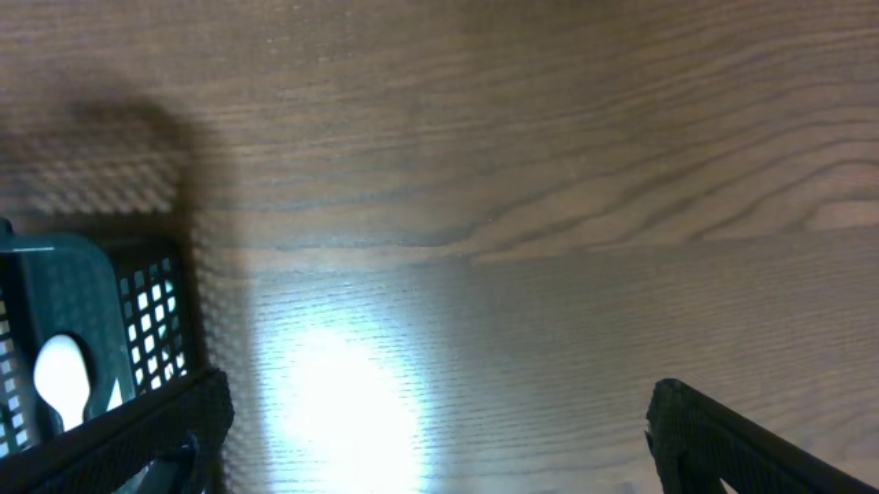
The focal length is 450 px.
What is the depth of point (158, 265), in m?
0.256
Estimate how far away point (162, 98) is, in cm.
26.8
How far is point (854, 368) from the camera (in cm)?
31.5
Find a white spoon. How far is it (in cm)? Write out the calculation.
Pixel: (59, 368)
Edge pixels: (37, 391), (86, 374)
Apparent size = sqrt((86 - 37)^2 + (391 - 374)^2) = 52 px
Actual size ≈ 3.4 cm
Depth = focal length * actual size / apparent size = 450 * 3.4 / 52 = 29.4 cm
